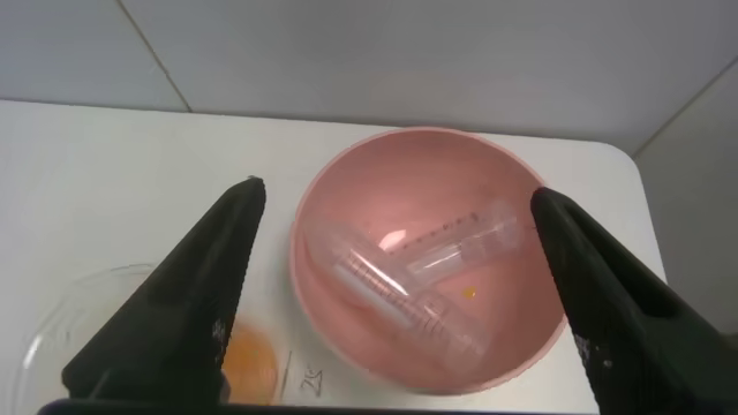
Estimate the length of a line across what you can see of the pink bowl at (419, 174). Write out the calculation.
Physical span: about 14.8 cm
Edge pixels: (400, 129), (443, 393)
Span in pixels = sqrt((443 - 400)^2 + (393 - 129)^2) = 267 px
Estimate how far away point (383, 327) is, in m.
0.245
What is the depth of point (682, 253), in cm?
32.6
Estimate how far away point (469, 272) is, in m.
0.251
